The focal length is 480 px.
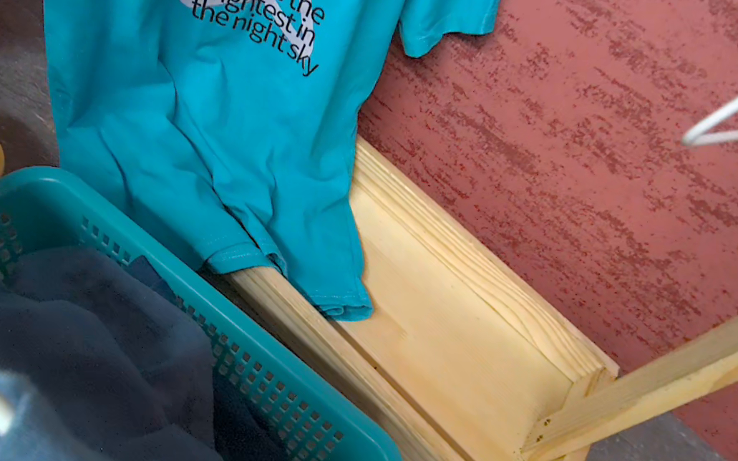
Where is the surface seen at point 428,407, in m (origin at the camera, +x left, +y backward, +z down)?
(-0.055, -0.475, 0.164)

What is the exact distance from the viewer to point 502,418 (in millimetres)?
504

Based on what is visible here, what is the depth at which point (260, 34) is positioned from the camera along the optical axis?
483 mm

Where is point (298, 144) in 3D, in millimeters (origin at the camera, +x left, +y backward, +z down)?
(82, -542, -87)

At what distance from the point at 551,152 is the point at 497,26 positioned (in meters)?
0.13

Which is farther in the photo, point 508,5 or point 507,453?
point 508,5

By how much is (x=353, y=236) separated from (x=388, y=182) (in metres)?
0.08

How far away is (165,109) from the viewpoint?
1.567ft

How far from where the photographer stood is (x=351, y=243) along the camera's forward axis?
1.804 feet

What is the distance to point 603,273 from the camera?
1.911 ft

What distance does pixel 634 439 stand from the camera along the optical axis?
1.858 feet

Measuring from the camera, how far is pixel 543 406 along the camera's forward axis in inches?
21.04

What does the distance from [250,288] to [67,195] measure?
0.17 m

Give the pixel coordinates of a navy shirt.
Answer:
(104, 299)

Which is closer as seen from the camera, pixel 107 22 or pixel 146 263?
pixel 146 263

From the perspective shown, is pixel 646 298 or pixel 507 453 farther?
pixel 646 298

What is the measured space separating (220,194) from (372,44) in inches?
8.17

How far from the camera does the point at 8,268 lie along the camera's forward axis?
0.34 metres
